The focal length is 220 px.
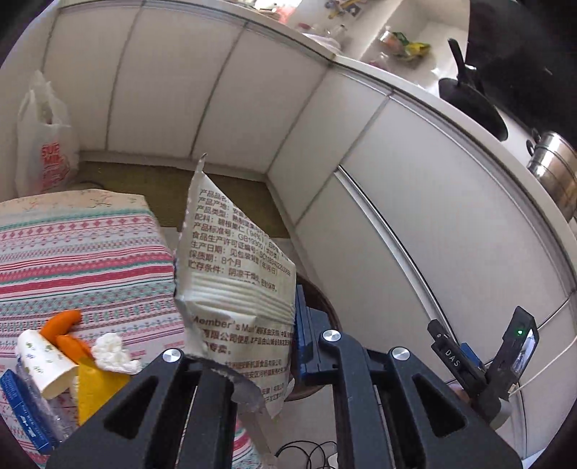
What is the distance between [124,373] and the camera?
19.4 cm

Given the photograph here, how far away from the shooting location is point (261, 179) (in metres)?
1.167

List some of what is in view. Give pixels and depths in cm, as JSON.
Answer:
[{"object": "torn white wrapper", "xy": [231, 288], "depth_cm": 6.4}]

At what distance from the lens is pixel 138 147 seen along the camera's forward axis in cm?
75.2

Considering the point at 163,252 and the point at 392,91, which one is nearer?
the point at 163,252

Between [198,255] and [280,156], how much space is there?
1061mm

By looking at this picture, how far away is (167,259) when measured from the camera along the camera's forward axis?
37.5 cm

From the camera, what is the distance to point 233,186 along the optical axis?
1.065m

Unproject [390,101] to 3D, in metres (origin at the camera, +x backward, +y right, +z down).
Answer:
(-0.533, 0.329, -0.425)

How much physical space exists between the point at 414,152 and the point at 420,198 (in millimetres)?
128

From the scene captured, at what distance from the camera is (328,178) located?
76.3 cm

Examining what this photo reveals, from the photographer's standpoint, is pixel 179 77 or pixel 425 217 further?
pixel 179 77

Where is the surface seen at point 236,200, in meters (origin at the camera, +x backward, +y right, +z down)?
(-1.010, -0.223, -0.178)

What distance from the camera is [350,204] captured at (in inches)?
26.67

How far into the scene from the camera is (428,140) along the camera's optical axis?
449 mm

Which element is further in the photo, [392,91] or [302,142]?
[302,142]

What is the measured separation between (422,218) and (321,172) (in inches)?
16.81

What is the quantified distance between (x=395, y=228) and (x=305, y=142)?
1.803ft
